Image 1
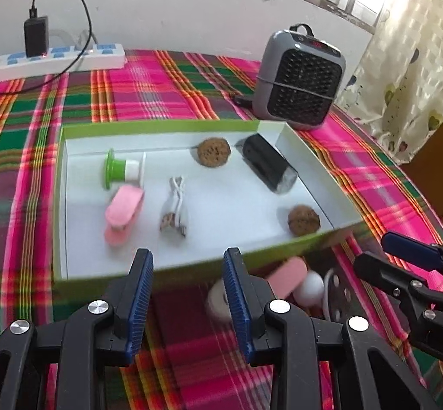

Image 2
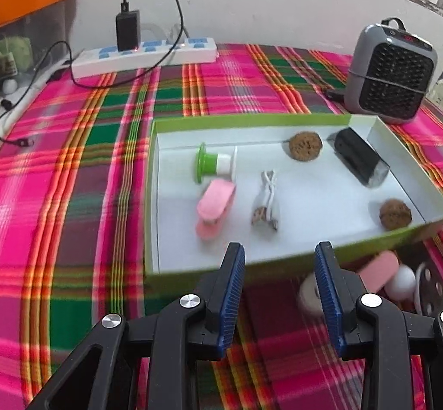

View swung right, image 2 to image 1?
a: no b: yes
b
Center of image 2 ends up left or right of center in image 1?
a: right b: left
b
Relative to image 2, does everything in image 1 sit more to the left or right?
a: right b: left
b
